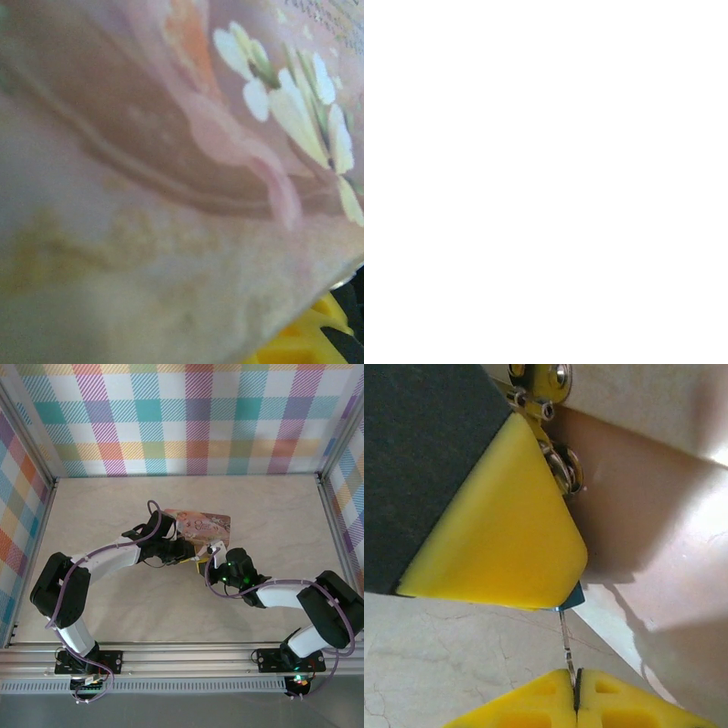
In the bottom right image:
Judging by eye, the point at (525, 655) is 19.5 cm from the camera.
In this image, the depth of the point at (421, 690) is roughly 20.9 cm.
Between the point at (434, 671) and the point at (546, 554), the one that lies farther from the camera is the point at (434, 671).
The estimated distance from the point at (574, 544) to the point at (537, 726) is 4.0 cm.
As the crow flies, the point at (434, 671) to the point at (517, 425) is 18.8 cm.
From the viewpoint of this photo, the point at (574, 544) is 8.4 cm away.
The actual distance between the point at (421, 690) and the point at (525, 655) is close to 6.6 cm.
